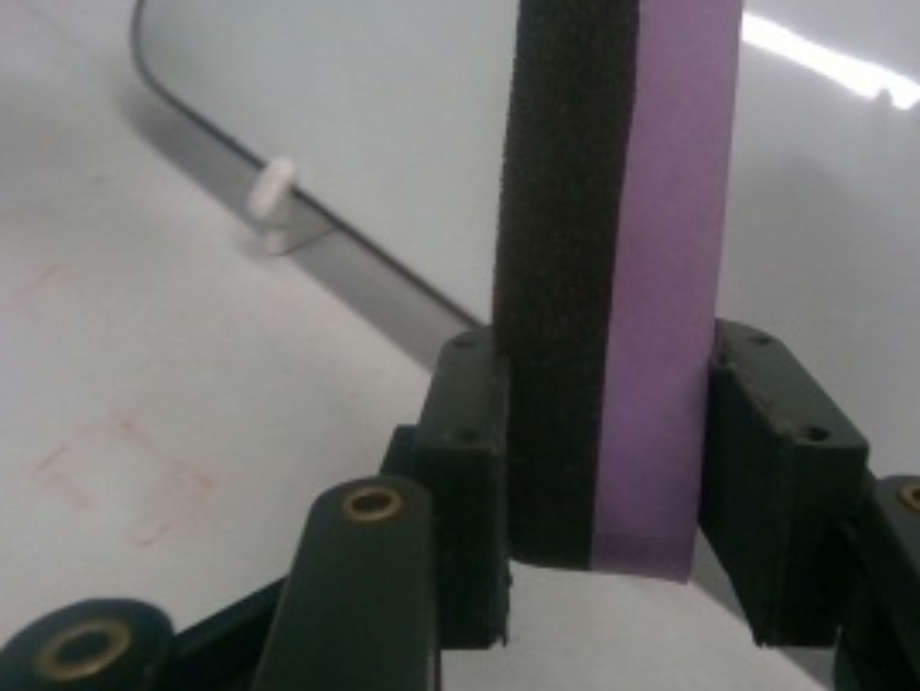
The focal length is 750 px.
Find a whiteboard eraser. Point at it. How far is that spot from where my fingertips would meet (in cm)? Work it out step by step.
Where the fingertips would meet: at (597, 384), depth: about 11.2 cm
Whiteboard eraser: at (613, 224), depth: about 9.5 cm
Forward = object depth - fingertip depth = 9.5 - 11.2 = -1.7 cm
Right of the fingertips: about 0.1 cm
Down from the fingertips: about -2.1 cm
Distance = sqrt(forward^2 + right^2 + down^2) = sqrt((-1.7)^2 + 0.1^2 + (-2.1)^2) = 2.7 cm
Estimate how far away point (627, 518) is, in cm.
9.7
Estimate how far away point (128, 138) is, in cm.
31.6
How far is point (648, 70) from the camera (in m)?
0.094
